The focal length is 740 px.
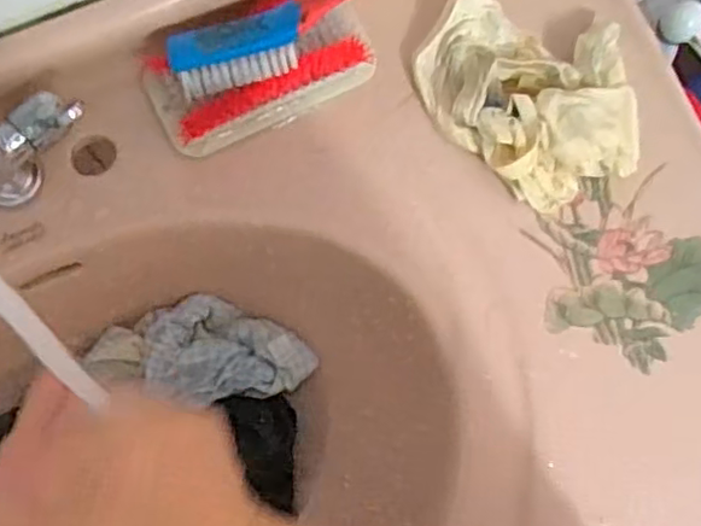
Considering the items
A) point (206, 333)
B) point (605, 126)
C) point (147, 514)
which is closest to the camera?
point (147, 514)

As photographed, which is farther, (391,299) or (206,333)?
(206,333)

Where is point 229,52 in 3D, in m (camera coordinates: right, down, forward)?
(-0.066, -0.114, 0.400)

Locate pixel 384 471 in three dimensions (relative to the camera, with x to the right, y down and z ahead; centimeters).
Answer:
(2.1, 13.3, 46.9)

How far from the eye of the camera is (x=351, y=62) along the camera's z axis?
43.9cm

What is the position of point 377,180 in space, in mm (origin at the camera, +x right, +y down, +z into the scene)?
(16, -50, 450)

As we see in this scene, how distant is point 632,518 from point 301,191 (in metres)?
0.27

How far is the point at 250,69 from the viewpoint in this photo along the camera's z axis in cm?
41.2

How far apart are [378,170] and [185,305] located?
16.3cm

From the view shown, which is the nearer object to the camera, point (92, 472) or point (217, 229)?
point (92, 472)

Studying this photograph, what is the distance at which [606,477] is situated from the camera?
0.43 m

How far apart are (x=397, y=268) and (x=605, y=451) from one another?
160 mm

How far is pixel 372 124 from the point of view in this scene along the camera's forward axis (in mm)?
457

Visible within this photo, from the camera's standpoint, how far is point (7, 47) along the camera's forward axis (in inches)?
15.75

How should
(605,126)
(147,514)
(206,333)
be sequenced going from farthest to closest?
(206,333) > (605,126) > (147,514)

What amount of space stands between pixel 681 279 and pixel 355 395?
0.21 metres

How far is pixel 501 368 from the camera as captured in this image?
1.407 feet

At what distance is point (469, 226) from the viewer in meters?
0.45

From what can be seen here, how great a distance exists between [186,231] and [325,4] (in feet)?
0.51

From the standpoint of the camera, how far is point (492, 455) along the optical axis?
1.374 feet

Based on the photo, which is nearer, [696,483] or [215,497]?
[215,497]

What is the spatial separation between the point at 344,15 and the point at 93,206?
7.40 inches

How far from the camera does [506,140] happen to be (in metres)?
0.43
